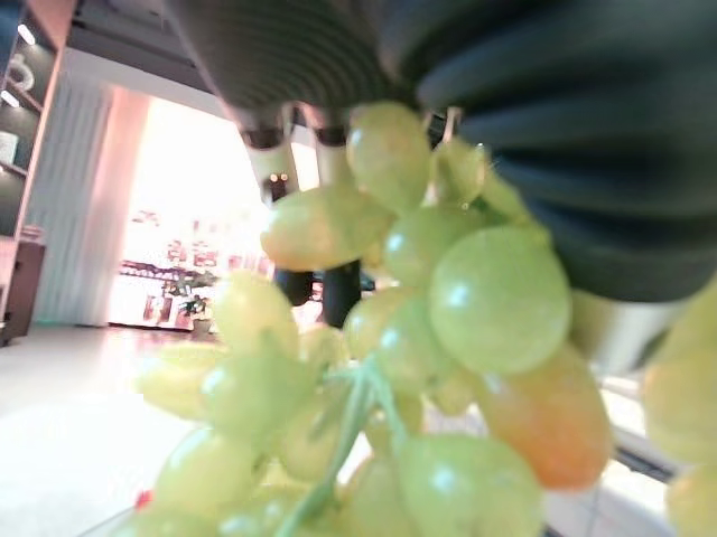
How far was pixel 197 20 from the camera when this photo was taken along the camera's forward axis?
6.2 cm

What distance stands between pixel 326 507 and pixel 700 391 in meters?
0.086

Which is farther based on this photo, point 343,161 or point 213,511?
point 343,161

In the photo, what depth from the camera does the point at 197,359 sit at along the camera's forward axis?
8.9 centimetres

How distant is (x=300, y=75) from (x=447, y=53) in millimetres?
35

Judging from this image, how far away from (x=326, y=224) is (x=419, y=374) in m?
0.048

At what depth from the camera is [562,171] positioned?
0.169ft

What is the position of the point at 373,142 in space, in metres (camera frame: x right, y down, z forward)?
(0.002, -0.036, 0.083)

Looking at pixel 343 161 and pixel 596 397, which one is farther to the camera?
pixel 343 161

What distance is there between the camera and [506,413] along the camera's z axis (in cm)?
6.6

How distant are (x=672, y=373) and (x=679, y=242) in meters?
0.042

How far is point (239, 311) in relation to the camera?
0.088 metres

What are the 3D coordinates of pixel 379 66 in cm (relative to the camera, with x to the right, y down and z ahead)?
(0.3, -4.6, 7.0)

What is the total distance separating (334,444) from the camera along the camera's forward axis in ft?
0.251

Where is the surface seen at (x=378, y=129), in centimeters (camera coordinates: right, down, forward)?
(0.3, -3.9, 8.2)

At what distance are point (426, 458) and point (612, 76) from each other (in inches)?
2.50

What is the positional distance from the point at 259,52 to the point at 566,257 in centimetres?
6.8

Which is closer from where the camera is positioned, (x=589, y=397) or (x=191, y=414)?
(x=589, y=397)

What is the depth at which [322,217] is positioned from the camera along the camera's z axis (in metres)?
0.094

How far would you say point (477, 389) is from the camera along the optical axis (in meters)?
0.068

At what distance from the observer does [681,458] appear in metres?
0.078
